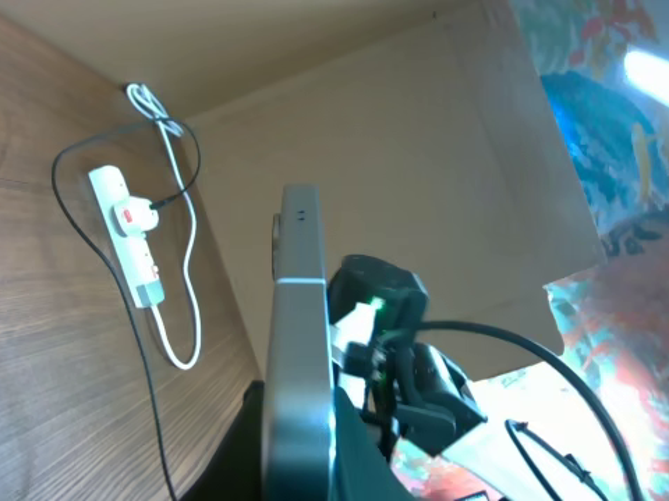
Estimate depth: the spot at pixel (385, 440). [millimetres] Tell me briefly.
Answer: The depth is 280 mm.
Please tell me whether the spot at pixel (148, 331) or the spot at pixel (410, 376) is farther from the camera. Tell me briefly.
Answer: I'd go with the spot at pixel (148, 331).
Quick sanity check: the spot at pixel (606, 116) more than 3600 mm out from the camera? True or false?
Answer: False.
Where along the depth axis is the spot at pixel (271, 93), counting from the camera? [millimetres] Tell me briefly.
Answer: It's about 999 mm away.
Please tell me the depth of the spot at pixel (540, 64) as seen from the camera. [millimetres] Tell me briefly.
Answer: Maybe 2377 mm.
Tell me the distance between the spot at pixel (606, 116) and the spot at pixel (540, 64). [millimetres] Tell me briefly.
Answer: Roughly 416 mm.
is the camera less than 5700 mm away from the spot at pixel (668, 306)
True or false?
Answer: True.
Please compute the straight-line distance between the spot at pixel (271, 93) and the spot at pixel (148, 331). [millimetres] Tell me briefly.
Answer: Somewhere around 616 mm.
